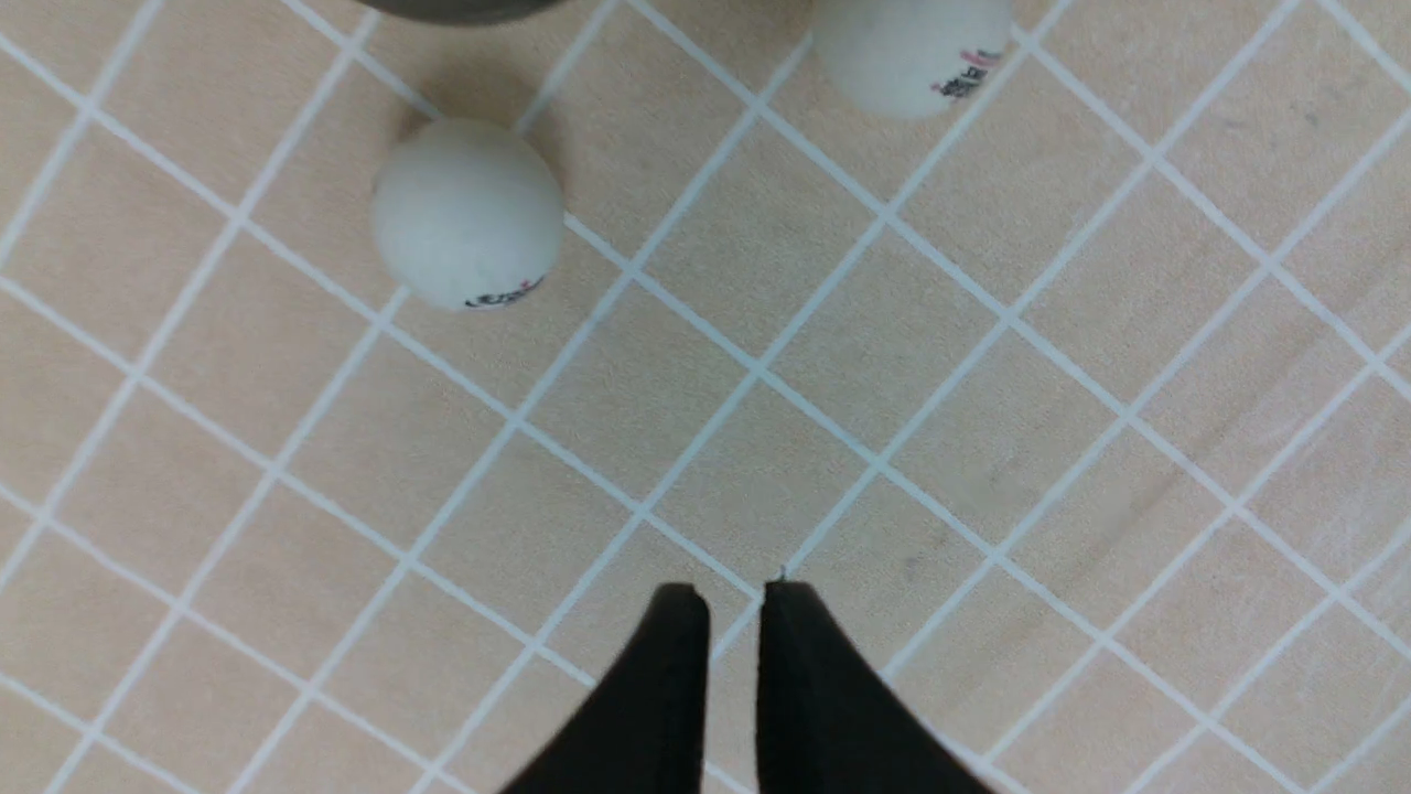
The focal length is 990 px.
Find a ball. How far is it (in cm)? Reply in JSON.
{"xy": [467, 196], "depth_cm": 19.7}
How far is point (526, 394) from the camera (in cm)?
24.5
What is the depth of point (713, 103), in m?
0.23
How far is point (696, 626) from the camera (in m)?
0.10
